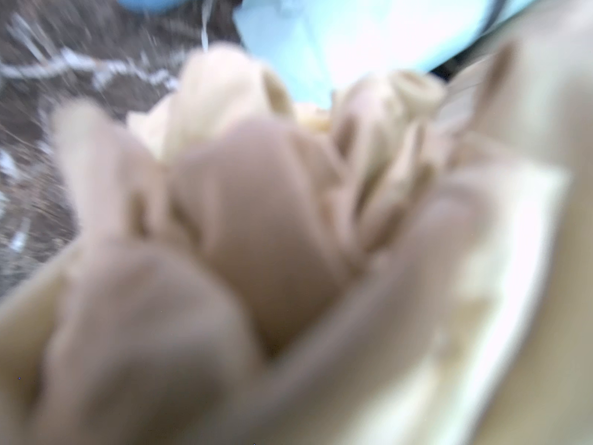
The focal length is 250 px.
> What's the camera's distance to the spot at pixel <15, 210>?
The range from the camera to the spot at pixel <15, 210> is 5.5 inches.
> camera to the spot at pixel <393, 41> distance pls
The picture puts the spot at pixel <393, 41> at a depth of 4.3 inches.
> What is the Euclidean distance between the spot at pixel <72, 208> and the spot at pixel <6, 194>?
The 3D distance between the spot at pixel <72, 208> and the spot at pixel <6, 194> comes to 1.5 inches.
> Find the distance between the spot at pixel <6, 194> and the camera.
As far as I can tell, the spot at pixel <6, 194> is 5.4 inches from the camera.
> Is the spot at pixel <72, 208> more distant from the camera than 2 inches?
Yes
